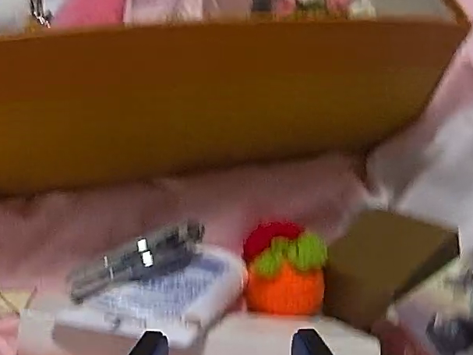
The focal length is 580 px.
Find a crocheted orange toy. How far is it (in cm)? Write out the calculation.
Location: (286, 257)
Opposite edges: (248, 268), (322, 268)
Apparent size = 322 − 248 = 74 px
Actual size ≈ 3.8 cm
Depth = focal length × actual size / apparent size = 580 × 3.8 / 74 = 29.8 cm
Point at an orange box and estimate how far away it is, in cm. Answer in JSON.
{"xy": [52, 108], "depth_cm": 25.9}
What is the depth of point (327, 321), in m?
0.300
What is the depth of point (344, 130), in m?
0.345
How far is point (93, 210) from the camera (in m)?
0.312
